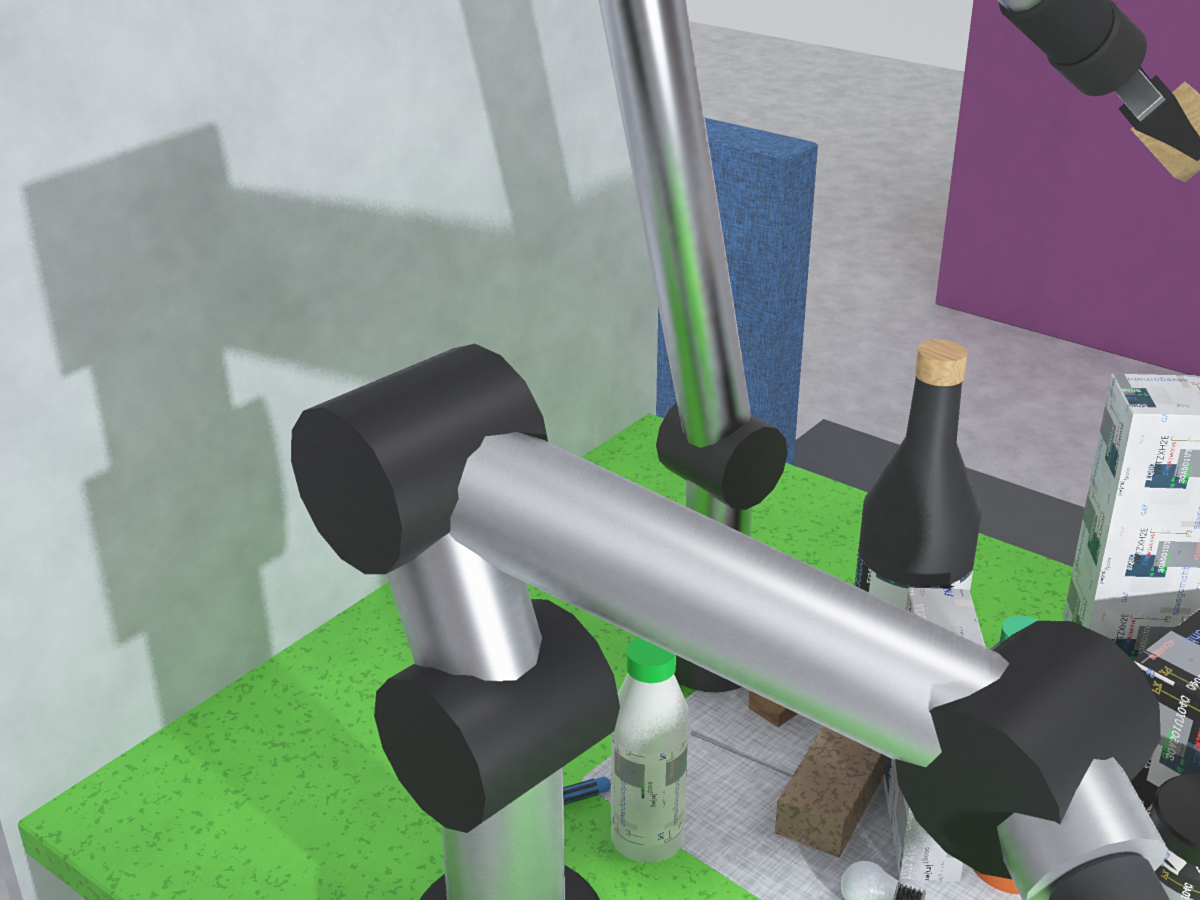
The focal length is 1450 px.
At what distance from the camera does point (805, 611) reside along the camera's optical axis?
0.678 m

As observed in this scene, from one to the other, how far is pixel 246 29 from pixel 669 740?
51.6cm

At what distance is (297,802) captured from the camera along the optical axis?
3.210 ft

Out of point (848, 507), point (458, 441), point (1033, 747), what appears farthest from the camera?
point (848, 507)

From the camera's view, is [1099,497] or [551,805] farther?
[1099,497]

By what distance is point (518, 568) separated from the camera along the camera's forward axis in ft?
2.301

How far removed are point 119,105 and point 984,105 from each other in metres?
2.821

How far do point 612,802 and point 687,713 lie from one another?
0.282 ft

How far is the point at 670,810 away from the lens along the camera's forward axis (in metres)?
0.913

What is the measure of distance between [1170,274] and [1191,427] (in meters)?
2.558

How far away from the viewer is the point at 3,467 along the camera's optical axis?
0.870 m

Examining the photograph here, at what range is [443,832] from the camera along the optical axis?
0.797 meters

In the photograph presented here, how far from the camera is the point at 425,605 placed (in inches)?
28.19

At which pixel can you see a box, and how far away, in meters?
(829, 792), 0.942 meters

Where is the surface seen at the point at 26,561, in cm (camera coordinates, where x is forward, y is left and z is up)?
(90.4, 35.8, -7.0)

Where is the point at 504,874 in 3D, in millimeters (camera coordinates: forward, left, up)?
(779, 51, -228)

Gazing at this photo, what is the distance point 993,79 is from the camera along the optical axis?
3314mm

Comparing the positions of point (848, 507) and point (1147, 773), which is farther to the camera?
point (848, 507)
